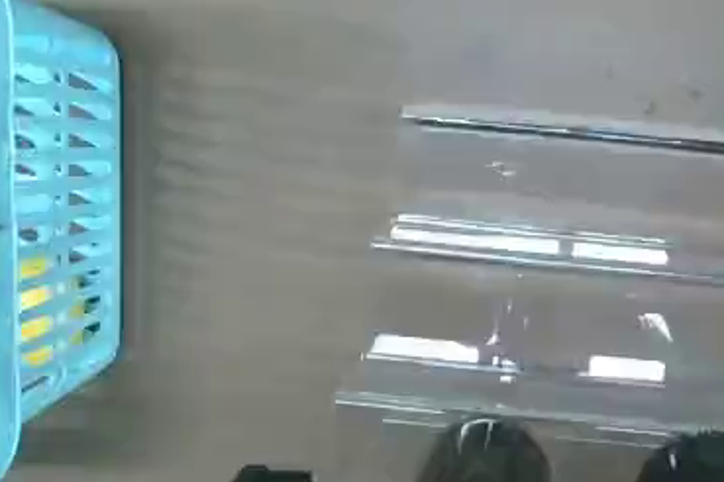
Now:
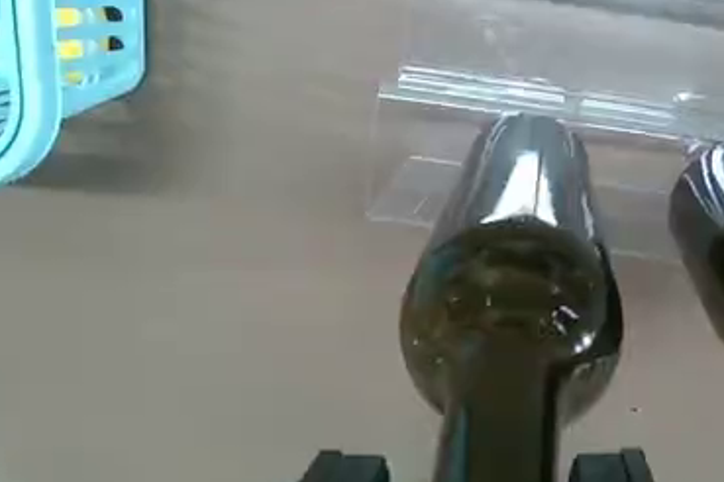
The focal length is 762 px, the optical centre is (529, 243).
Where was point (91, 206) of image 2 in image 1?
[60, 481]
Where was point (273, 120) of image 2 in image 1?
[245, 390]
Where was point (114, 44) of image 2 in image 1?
[88, 330]
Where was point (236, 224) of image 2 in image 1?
out of view
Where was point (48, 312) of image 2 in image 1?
out of view
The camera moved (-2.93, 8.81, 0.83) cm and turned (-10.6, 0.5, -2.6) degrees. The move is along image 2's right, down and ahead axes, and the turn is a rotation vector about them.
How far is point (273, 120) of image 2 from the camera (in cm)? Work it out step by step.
Same point in image 1: (245, 390)
Lens distortion: small
With the camera's turn undone = (245, 390) rotated by (10.6, -0.5, 2.6) degrees = (239, 235)
Parallax in y = 235 − 120 = 115 px
Pixels from centre = 235 − 243 = -8 px
Depth = (focal length × move down − pixels from centre × move ahead) ÷ parallax = (762 × 8.81 − (-8) × 0.83) ÷ 115 = (6713.22 − (-6.64)) ÷ 115 = 6719.86 ÷ 115 = 58.4 cm
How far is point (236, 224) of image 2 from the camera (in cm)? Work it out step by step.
Same point in image 1: out of view, so can't triangulate
Depth by eye ≈ 60.2 cm
